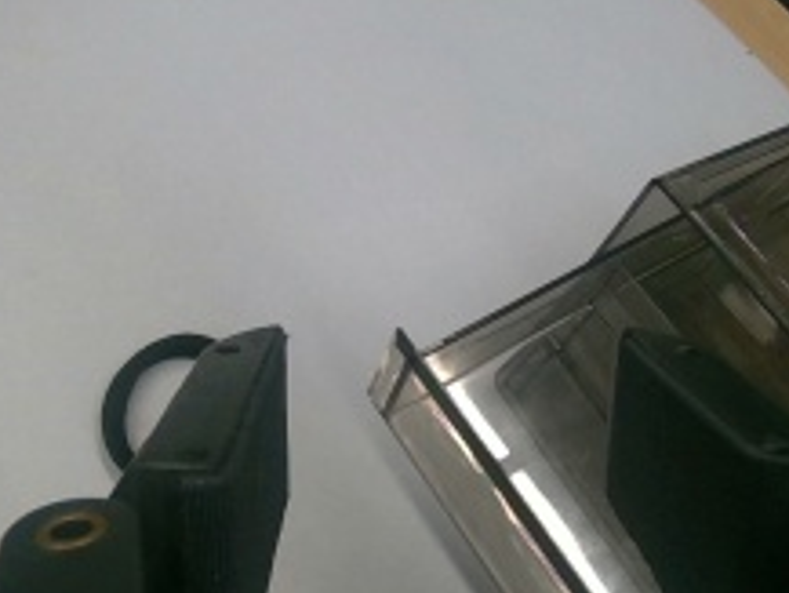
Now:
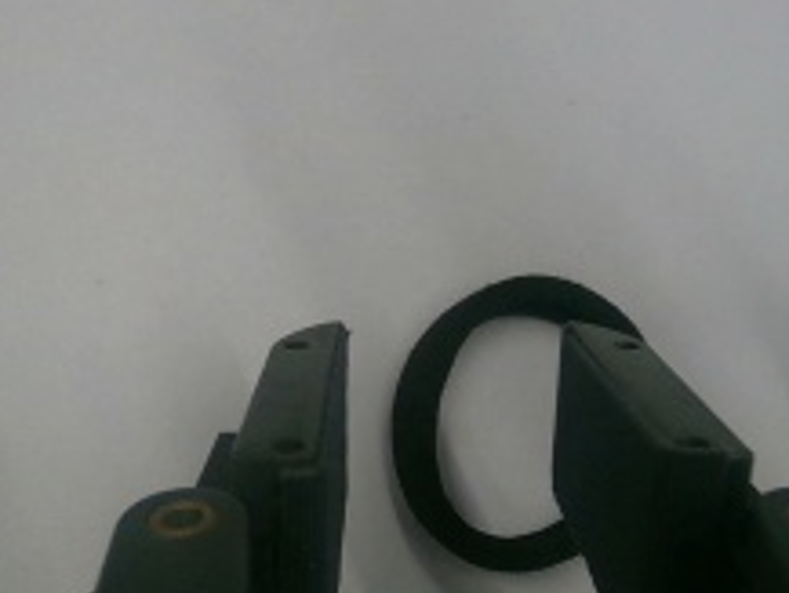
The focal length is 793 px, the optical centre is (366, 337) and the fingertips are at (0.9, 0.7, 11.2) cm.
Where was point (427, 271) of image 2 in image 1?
[111, 340]
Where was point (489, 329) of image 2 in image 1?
[151, 370]
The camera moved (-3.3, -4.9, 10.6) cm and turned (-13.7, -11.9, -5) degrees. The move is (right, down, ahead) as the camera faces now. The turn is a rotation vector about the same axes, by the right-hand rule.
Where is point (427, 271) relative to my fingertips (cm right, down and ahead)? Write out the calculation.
Match in image 1: (111, 340)
Lens distortion: small
Without the rotation = (111, 340) rotated by (13.7, 11.9, 5) degrees = (288, 135)
Disparity in x = 288 - 427 = -139 px
Pixels from centre = 288 - 366 = -78 px
Depth = (focal length * move right - pixels from centre * move ahead) / disparity = (793 * (-3.3) - (-78) * 10.6) / (-139) = (-2616.9 - (-826.8)) / (-139) = -1790.1 / (-139) = 12.9 cm
Right of the camera = (x - centre x) * depth / focal length = (427 - 366) * 12.9 / 793 = 1.0 cm
Down from the camera = (y - centre y) * depth / focal length = (271 - 337) * 12.9 / 793 = -1.1 cm
From the fingertips = (right, down, depth) - fingertips = (1.0, -1.1, 12.9) - (0.9, 0.7, 11.2) = (0.1, -1.8, 1.7) cm
Between the fingers? no
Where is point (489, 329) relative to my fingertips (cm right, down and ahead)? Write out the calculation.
Match in image 1: (151, 370)
Lens distortion: small
Without the rotation = (151, 370) rotated by (13.7, 11.9, 5) degrees = (325, 168)
Disparity in x = 325 - 489 = -164 px
Pixels from centre = 325 - 366 = -41 px
Depth = (focal length * move right - pixels from centre * move ahead) / disparity = (793 * (-3.3) - (-41) * 10.6) / (-164) = (-2616.9 - (-434.6)) / (-164) = -2182.3 / (-164) = 13.3 cm
Right of the camera = (x - centre x) * depth / focal length = (489 - 366) * 13.3 / 793 = 2.1 cm
Down from the camera = (y - centre y) * depth / focal length = (329 - 337) * 13.3 / 793 = -0.1 cm
From the fingertips = (right, down, depth) - fingertips = (2.1, -0.1, 13.3) - (0.9, 0.7, 11.2) = (1.2, -0.8, 2.1) cm
Between the fingers? no
